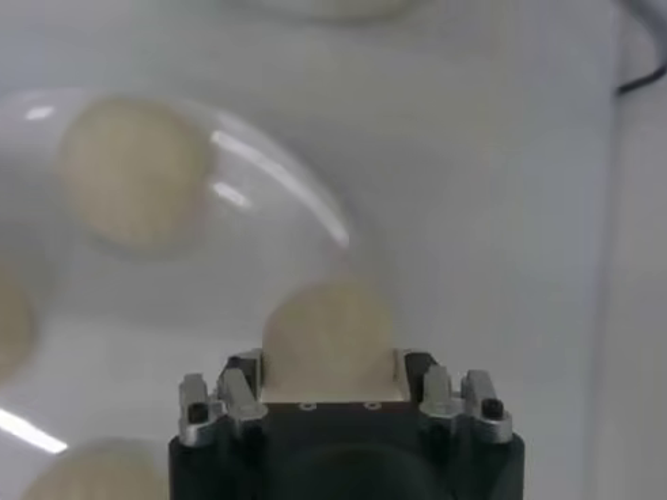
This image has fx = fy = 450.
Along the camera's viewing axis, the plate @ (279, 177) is 28.1 cm out.
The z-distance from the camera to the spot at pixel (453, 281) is 33.6 cm.
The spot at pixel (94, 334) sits 25.7 cm from the camera.
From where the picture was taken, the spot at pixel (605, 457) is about 35.3 cm away.
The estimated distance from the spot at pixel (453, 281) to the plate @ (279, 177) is 15.1 cm.
